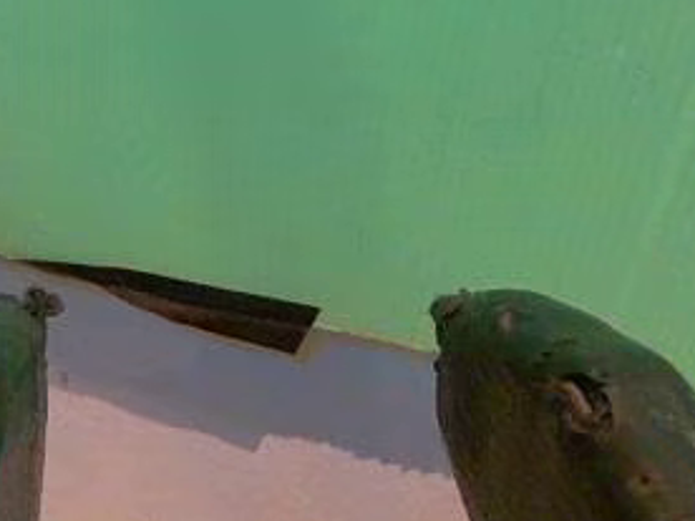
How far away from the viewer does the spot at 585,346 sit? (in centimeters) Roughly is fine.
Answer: 8
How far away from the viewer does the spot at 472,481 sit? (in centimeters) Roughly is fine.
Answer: 10
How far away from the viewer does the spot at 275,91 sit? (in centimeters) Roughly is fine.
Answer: 21
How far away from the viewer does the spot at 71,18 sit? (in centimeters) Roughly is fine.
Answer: 21
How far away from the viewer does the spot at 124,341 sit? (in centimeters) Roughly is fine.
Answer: 27
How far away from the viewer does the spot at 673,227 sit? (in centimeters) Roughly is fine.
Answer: 22
